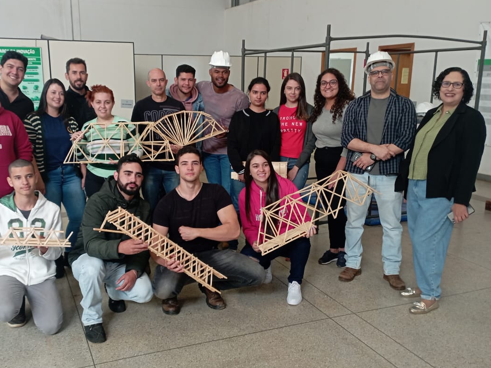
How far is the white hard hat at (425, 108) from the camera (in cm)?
505.5
